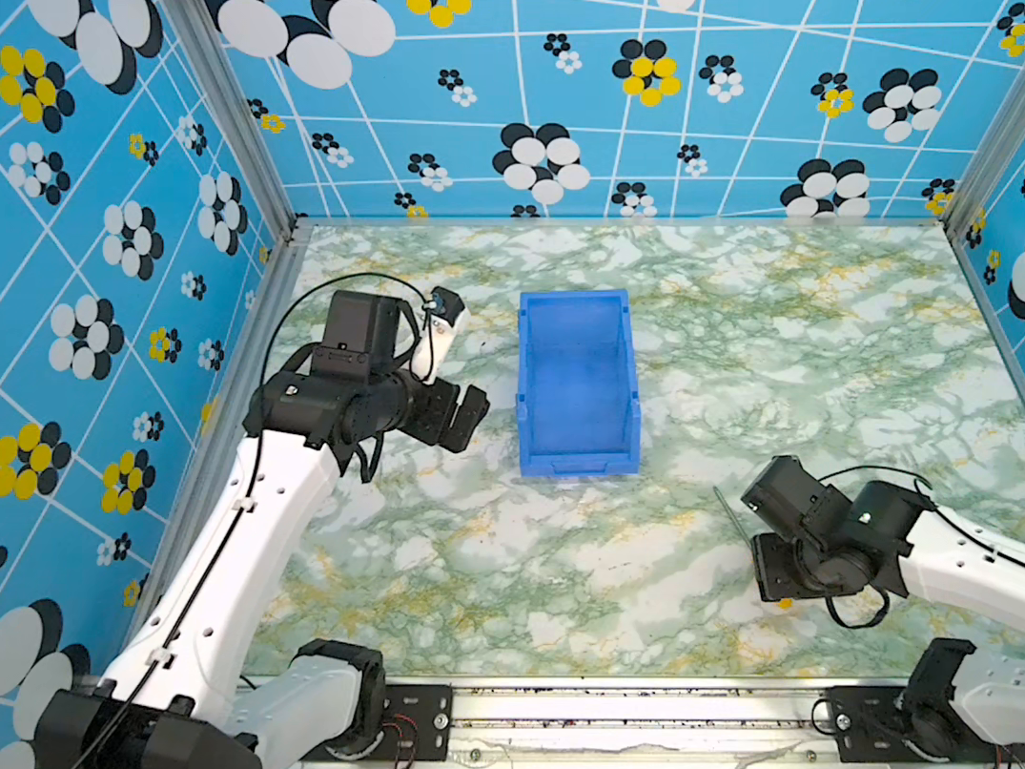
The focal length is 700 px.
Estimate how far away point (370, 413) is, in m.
0.57
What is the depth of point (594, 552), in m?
0.87
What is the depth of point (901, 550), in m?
0.56
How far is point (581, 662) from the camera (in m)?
0.79
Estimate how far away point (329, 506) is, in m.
0.91
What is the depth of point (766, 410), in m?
0.99
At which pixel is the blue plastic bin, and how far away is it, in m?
(576, 377), 1.027 m
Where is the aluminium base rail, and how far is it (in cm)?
(538, 754), 73.5 cm
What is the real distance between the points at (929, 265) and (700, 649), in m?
0.72
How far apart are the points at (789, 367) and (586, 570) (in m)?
0.42
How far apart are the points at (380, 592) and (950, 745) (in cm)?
61.3
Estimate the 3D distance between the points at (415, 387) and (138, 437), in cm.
45.4
